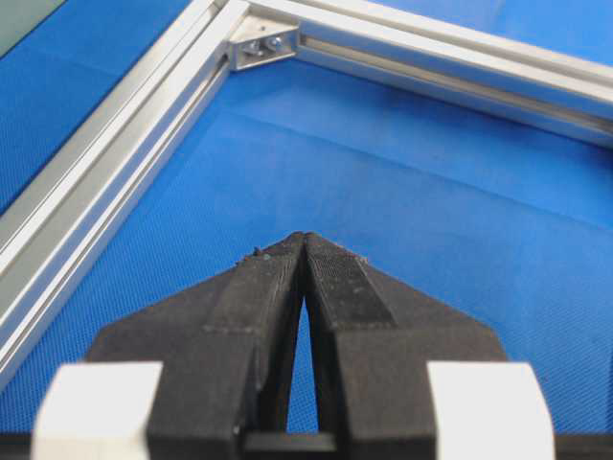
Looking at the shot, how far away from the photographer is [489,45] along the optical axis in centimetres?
29.2

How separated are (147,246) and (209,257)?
27 mm

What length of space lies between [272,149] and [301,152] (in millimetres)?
14

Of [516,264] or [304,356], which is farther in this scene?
[516,264]

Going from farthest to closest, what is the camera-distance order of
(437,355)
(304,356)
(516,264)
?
(516,264) > (304,356) > (437,355)

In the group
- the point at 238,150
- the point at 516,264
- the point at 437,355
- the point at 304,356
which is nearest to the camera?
the point at 437,355

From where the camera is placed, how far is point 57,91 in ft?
1.028

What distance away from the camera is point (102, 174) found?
25.7 centimetres

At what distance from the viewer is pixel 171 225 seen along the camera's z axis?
0.868 feet

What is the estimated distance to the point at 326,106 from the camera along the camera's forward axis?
31.5cm

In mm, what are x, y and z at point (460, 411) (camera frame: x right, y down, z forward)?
(17, 19, 63)

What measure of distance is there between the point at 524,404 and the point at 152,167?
23.4 cm

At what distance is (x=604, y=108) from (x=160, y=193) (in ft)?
0.688

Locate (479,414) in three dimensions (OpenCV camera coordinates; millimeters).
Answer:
(19, 19, 63)

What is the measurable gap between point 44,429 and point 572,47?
37.6 cm

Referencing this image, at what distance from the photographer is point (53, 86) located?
0.315 metres

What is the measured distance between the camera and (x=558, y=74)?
0.286 metres

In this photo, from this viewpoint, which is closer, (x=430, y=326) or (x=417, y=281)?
(x=430, y=326)

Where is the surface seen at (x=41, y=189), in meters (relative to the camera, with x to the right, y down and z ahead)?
(-0.106, -0.015, 0.253)

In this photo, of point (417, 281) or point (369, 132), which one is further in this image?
point (369, 132)

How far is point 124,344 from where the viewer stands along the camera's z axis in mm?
73

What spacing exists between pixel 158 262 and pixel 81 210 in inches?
1.45

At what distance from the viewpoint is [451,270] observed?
0.257 metres
